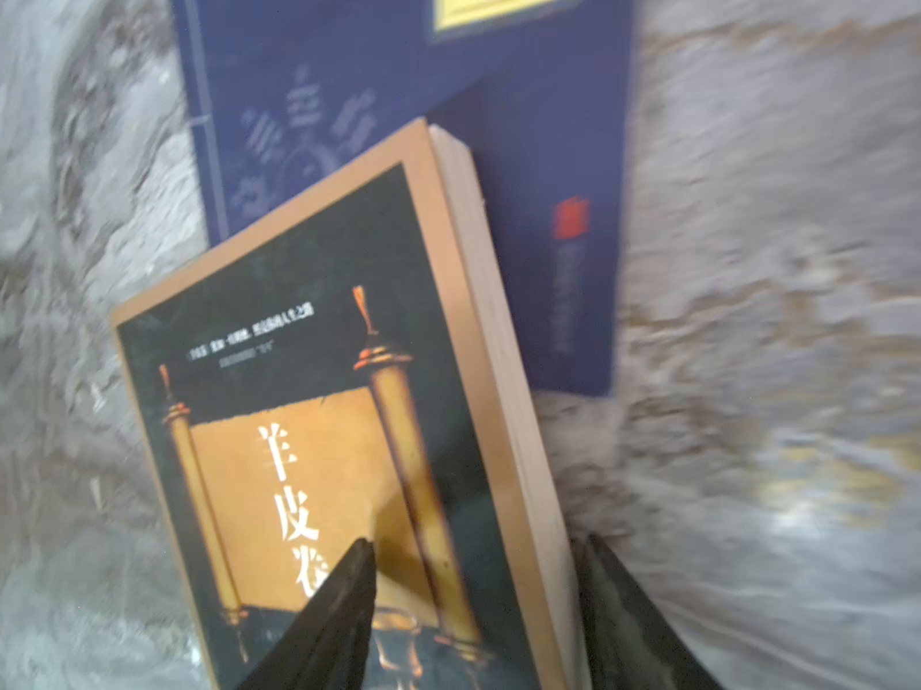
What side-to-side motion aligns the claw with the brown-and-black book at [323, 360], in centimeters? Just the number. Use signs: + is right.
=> -4.0
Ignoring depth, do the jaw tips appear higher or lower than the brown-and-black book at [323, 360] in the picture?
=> Lower
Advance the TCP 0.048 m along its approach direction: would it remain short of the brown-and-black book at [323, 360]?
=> No
